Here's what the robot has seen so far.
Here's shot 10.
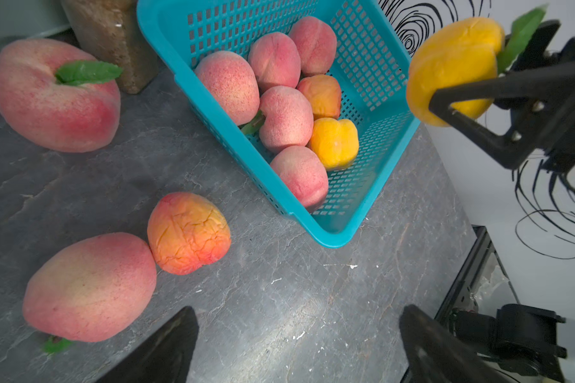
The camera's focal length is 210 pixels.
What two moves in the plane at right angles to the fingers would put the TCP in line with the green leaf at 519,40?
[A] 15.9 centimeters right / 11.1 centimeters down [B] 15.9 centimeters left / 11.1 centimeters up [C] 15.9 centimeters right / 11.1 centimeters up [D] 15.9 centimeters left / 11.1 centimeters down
C
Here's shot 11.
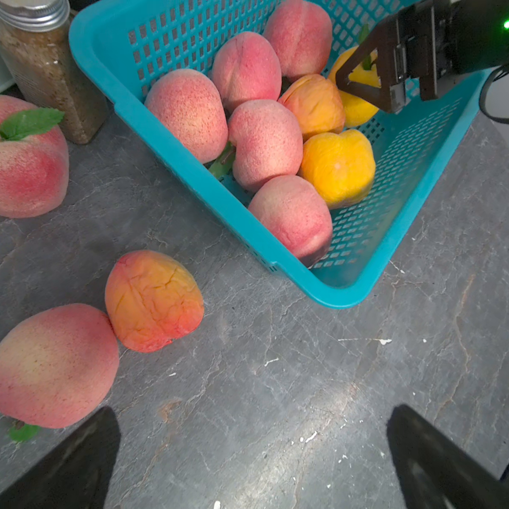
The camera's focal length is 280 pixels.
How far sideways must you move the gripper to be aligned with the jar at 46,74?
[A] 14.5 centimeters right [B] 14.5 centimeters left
B
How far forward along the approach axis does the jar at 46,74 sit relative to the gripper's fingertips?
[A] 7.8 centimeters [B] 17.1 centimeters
B
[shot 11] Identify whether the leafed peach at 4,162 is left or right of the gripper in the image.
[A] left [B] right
A
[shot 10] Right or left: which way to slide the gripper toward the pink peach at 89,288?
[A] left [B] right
A
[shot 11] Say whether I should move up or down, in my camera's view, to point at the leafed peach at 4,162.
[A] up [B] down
A
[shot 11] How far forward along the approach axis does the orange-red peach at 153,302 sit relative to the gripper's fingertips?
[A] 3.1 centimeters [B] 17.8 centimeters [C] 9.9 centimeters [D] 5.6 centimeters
C
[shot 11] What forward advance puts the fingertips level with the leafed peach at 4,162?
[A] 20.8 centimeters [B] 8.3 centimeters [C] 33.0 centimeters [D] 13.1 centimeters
D
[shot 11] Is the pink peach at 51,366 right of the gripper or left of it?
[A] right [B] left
B
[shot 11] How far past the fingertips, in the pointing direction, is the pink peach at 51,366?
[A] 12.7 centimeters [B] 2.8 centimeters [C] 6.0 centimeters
C
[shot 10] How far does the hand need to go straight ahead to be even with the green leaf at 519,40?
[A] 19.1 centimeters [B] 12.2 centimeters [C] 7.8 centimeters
B
